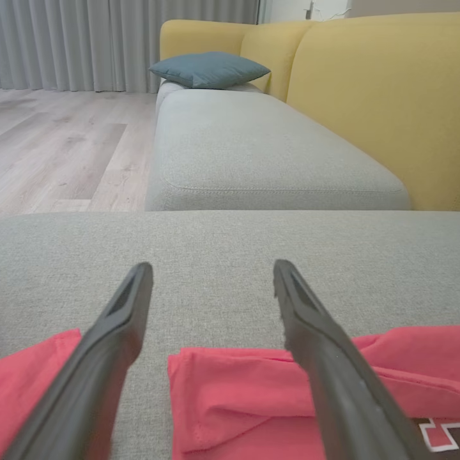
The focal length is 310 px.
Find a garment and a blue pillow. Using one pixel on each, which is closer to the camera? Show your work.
Garment: at (250, 396), depth ≈ 18.7 cm
Blue pillow: at (209, 68), depth ≈ 152.7 cm
Depths: 18.7 < 152.7
Closer to the camera: garment
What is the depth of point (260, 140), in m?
0.748
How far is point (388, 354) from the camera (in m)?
0.208
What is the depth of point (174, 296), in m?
0.283
